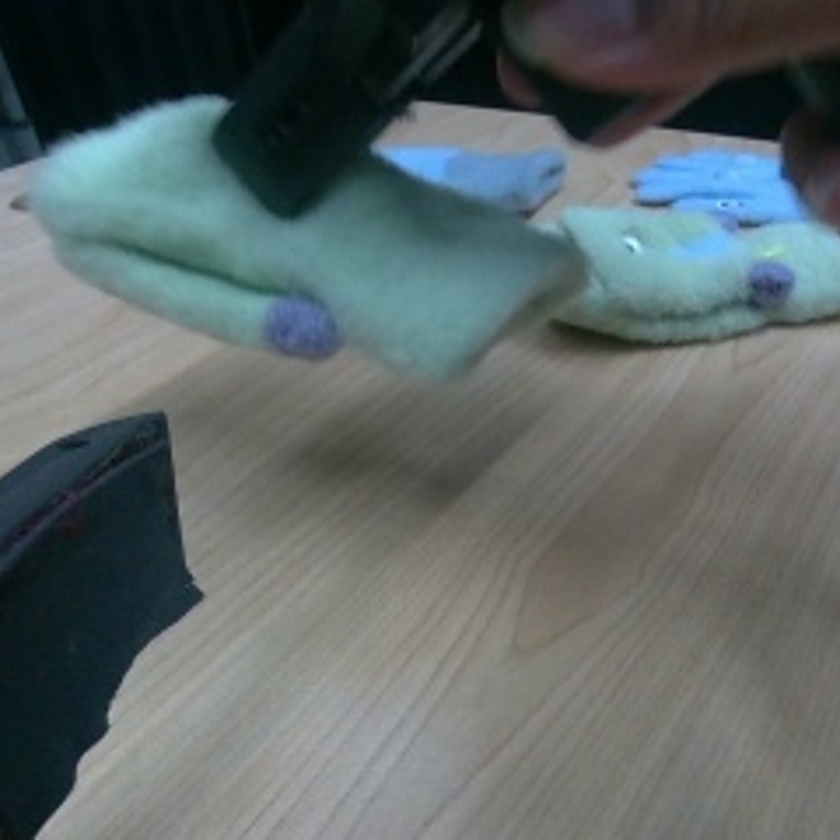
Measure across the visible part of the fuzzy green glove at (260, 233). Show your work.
Physical span ~ 10.7 cm
Opposite edges: (49, 158), (521, 326)
Apparent span = sqrt((521 - 49)**2 + (326 - 158)**2) = 501 px
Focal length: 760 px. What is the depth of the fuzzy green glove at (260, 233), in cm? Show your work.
Depth = focal length * physical span / apparent span = 760 * 10.7 / 501 = 16.2 cm
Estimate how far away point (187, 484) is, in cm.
20.8
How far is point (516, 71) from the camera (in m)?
0.122
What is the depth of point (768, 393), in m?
0.228
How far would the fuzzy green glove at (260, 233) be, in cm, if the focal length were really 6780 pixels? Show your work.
Depth = focal length * physical span / apparent span = 6780 * 10.7 / 501 = 144.8 cm
